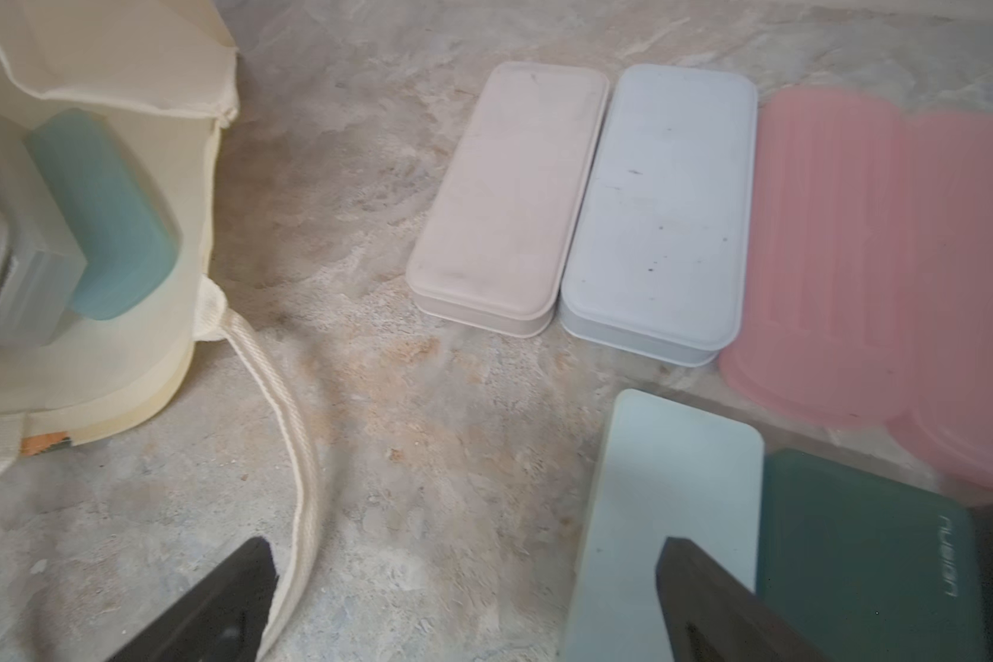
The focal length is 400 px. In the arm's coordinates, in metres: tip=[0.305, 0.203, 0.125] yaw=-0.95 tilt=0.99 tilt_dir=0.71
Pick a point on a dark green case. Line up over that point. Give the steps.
Dark green case: at (861, 553)
Going straight down, the gripper lands at: (498, 561)
Gap right in the image ≈ 0.148 m
Gap up in the image ≈ 0.004 m
Image right, in the arm's axes = (cos(yaw), sin(yaw)) = (cos(-0.95), sin(-0.95)) = (0.582, -0.813)
Image up, in the arm's axes = (-sin(yaw), cos(yaw)) = (0.813, 0.582)
Move = gap right × image right + gap up × image up = 0.148 × (0.582, -0.813) + 0.004 × (0.813, 0.582) = (0.089, -0.118) m
New position = tip + move = (0.305, 0.203) + (0.089, -0.118) = (0.394, 0.085) m
Length of the move = √(0.089² + (-0.118)²) = 0.148 m
Lined up to begin with (within 0.02 m)? 0.148 ≥ 0.02, so no
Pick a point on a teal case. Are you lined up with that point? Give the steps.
Teal case: at (103, 215)
Going straight down, the gripper lands at: (498, 561)
Gap right in the image ≈ -0.253 m
Gap up in the image ≈ 0.185 m
Image right, in the arm's axes = (cos(yaw), sin(yaw)) = (cos(-0.95), sin(-0.95)) = (0.582, -0.813)
Image up, in the arm's axes = (-sin(yaw), cos(yaw)) = (0.813, 0.582)
Move = gap right × image right + gap up × image up = -0.253 × (0.582, -0.813) + 0.185 × (0.813, 0.582) = (0.003, 0.313) m
New position = tip + move = (0.305, 0.203) + (0.003, 0.313) = (0.308, 0.516) m
Length of the move = √(0.003² + 0.313²) = 0.313 m
Lined up (within 0.02 m)? 0.313 ≥ 0.02, so no
